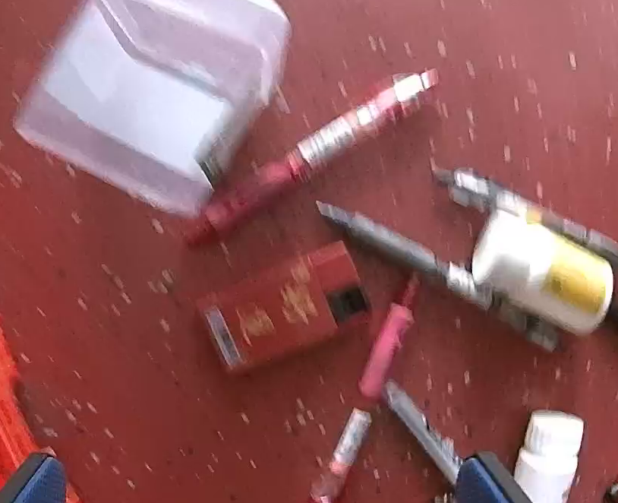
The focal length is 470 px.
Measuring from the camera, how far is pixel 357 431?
19.5cm

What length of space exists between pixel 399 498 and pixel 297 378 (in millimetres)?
82

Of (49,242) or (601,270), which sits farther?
(49,242)

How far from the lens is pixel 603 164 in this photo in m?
0.23

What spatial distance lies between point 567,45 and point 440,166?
127 mm

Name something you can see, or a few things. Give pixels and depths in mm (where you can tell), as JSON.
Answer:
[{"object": "clear plastic box", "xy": [154, 76]}, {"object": "red card pack", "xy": [284, 306], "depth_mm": 195}, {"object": "small upright white bottle", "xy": [549, 458], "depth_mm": 187}, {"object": "yellow label", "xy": [577, 280], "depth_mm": 176}]

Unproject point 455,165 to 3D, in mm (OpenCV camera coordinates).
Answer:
(72, -44, 220)

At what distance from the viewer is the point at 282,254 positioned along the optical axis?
0.691ft

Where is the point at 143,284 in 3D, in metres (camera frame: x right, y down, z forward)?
(-0.077, 0.014, 0.207)

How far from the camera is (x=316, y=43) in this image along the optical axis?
22.3 cm

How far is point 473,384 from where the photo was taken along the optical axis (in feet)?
0.69

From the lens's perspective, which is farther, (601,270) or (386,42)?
(386,42)

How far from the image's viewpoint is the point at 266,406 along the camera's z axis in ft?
0.67

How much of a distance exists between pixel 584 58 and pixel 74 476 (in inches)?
14.67

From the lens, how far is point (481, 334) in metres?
0.21

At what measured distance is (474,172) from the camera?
8.66 inches

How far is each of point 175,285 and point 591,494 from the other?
10.32 inches
